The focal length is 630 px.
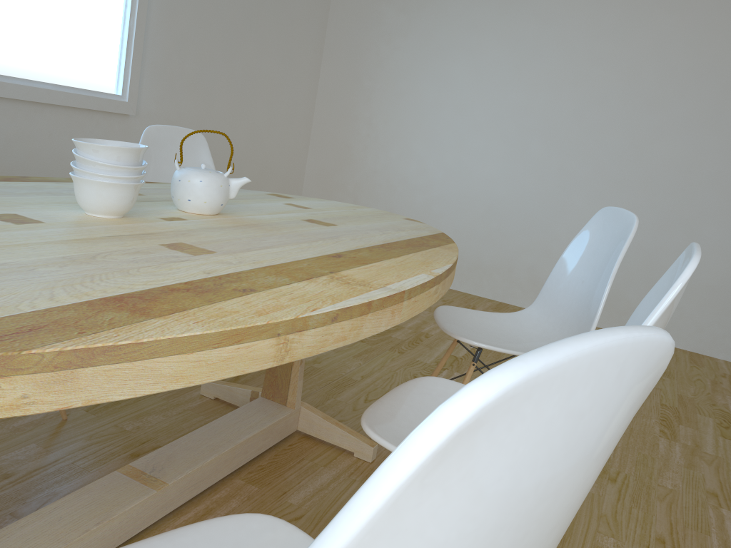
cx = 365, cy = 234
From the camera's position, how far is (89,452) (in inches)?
69.3

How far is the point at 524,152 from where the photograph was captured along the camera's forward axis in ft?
14.3

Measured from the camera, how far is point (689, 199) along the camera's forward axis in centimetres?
394

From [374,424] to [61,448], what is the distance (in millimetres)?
1089

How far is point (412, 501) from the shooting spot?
0.87 ft

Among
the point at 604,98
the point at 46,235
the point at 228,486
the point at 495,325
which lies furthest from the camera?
the point at 604,98

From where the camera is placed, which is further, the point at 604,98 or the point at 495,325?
the point at 604,98

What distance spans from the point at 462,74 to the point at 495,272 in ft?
4.69

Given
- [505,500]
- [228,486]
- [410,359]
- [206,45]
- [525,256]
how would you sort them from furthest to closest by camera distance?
[525,256], [206,45], [410,359], [228,486], [505,500]

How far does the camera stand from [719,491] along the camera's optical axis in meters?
2.16

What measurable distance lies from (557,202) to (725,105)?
3.75 ft

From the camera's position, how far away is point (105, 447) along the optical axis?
5.91 ft

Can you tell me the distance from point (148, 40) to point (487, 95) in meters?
2.29

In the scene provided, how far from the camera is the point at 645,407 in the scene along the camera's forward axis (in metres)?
2.86

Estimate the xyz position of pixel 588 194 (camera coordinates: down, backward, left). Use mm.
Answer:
(-264, -4195, -1481)

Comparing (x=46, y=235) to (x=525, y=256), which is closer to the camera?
(x=46, y=235)

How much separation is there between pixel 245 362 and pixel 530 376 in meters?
0.58

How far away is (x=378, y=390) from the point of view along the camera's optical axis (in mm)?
2538

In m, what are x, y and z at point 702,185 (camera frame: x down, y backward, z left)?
(-0.30, -3.91, -2.08)

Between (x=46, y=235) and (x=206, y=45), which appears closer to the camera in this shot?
(x=46, y=235)

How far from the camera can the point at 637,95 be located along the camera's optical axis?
4032 millimetres

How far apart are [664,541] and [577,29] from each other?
3.29 meters

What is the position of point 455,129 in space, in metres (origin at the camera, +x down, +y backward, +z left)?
(-0.76, -4.56, -0.65)
